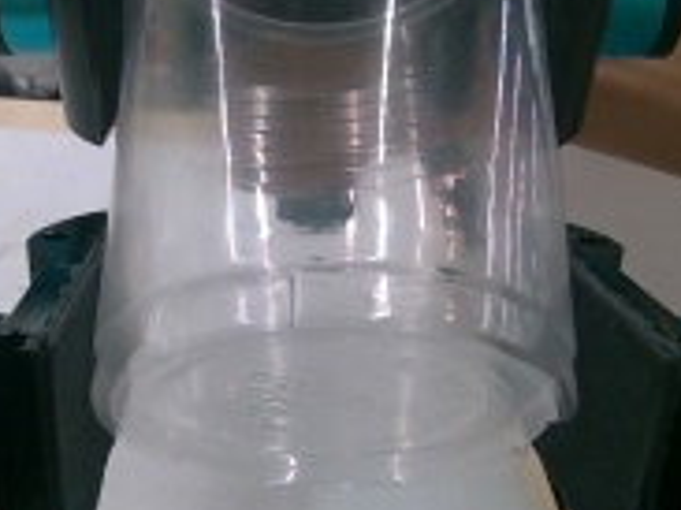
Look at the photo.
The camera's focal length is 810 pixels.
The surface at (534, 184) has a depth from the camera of 9.0 cm.
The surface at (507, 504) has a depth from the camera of 26.6 cm.
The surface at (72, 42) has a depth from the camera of 11.7 cm.
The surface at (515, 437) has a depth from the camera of 9.2 cm.
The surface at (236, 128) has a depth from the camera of 8.4 cm.
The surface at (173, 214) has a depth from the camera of 8.5 cm.
